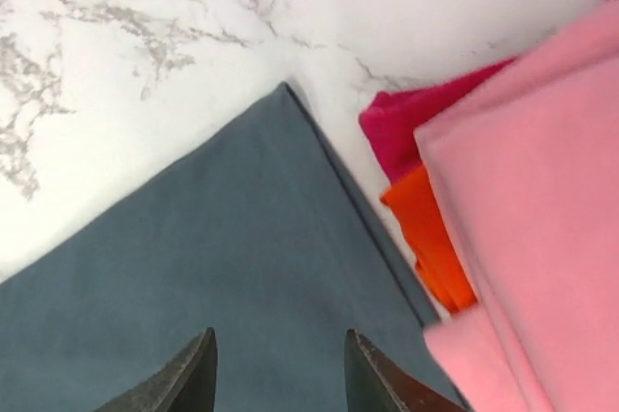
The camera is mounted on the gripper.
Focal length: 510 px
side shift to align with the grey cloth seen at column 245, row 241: Left by 1.6 cm
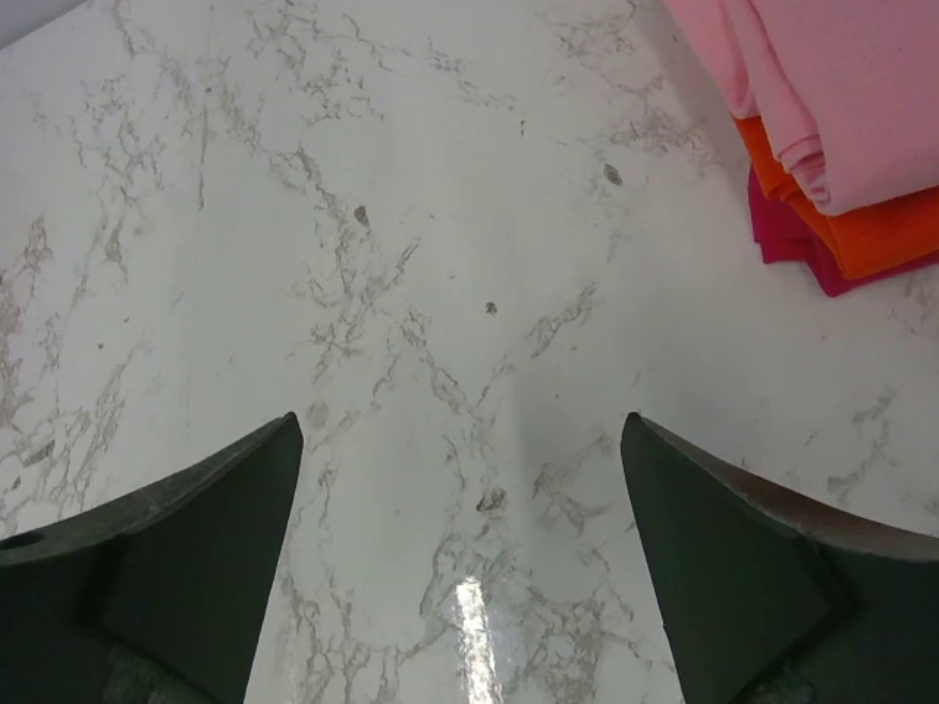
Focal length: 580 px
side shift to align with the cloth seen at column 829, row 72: Right by 10.7 cm
